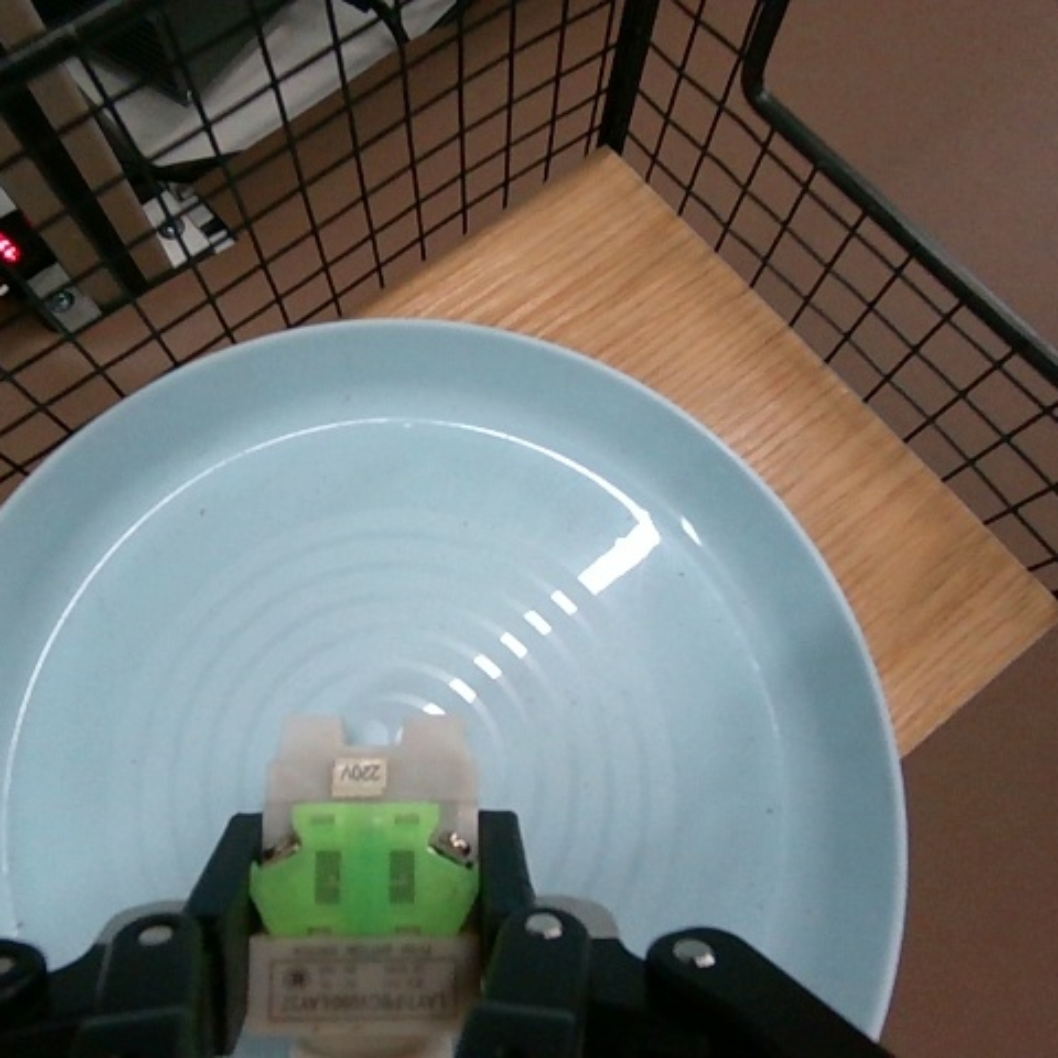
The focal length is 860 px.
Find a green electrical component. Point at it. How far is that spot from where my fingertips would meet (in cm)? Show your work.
Where the fingertips would meet: at (374, 861), depth ≈ 16.4 cm
Green electrical component: at (364, 871), depth ≈ 13.5 cm
Forward = object depth − fingertip depth = 13.5 − 16.4 = -2.9 cm
Right of the fingertips ≈ 0.0 cm
Down from the fingertips ≈ -0.9 cm
Distance = √(forward² + right² + down²) = √((-2.9)² + 0.0² + (-0.9)²) = 3.0 cm
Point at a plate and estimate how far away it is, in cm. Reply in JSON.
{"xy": [380, 523], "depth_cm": 18.8}
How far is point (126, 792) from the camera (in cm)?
17.1
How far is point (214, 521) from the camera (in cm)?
18.5
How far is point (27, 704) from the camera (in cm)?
17.3
